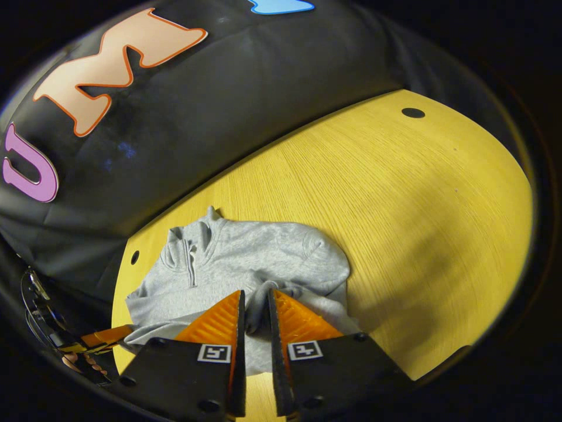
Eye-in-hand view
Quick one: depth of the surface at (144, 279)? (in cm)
31.5 centimeters
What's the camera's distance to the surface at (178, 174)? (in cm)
37.6 centimeters
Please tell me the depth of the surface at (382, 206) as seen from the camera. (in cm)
23.0 centimeters
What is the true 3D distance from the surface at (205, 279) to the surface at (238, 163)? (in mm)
326 millimeters
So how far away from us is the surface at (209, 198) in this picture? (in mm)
417 millimeters
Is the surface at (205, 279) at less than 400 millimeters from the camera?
yes
